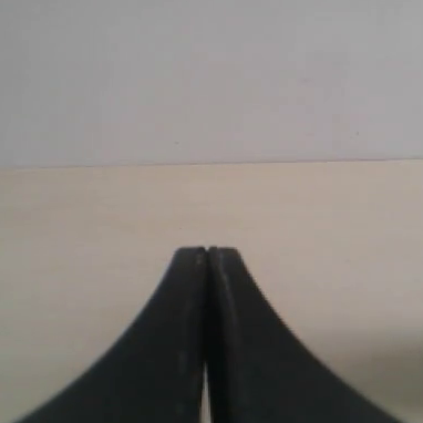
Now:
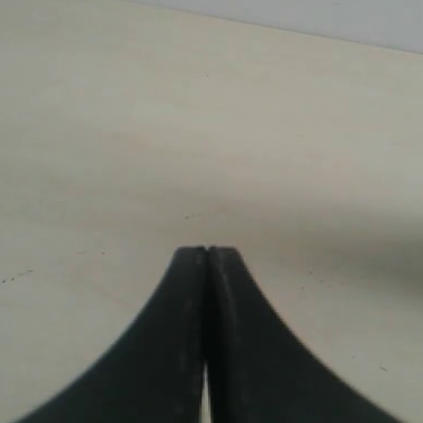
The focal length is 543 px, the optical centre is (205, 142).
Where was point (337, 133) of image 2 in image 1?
[299, 261]
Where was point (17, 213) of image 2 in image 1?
hidden
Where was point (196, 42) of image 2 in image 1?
[165, 195]
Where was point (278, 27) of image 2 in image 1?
[231, 161]
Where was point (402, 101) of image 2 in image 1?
[347, 214]
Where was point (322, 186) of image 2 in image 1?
[296, 319]
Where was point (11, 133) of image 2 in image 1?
[26, 332]
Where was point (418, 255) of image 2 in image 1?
[383, 368]
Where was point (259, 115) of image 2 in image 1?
hidden
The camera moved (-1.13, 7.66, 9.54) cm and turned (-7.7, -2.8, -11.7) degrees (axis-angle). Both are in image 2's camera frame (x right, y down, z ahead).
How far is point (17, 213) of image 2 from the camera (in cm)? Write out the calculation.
Match in image 1: hidden, so can't triangulate
Estimated depth: about 36.1 cm
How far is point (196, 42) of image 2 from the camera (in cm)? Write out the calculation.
Match in image 1: (165, 195)
Lens distortion: small
With the camera's turn undone = (165, 195) rotated by (7.7, 2.8, 11.7) degrees = (189, 116)
Shift in y = 116 - 42 = 74 px
Pixels from centre = 116 - 142 = -26 px
Depth = (focal length * move down - pixels from centre * move ahead) / shift = (543 * 7.66 - (-26) * 9.54) / 74 = (4159.38 - (-248.04)) / 74 = 4407.42 / 74 = 59.6 cm
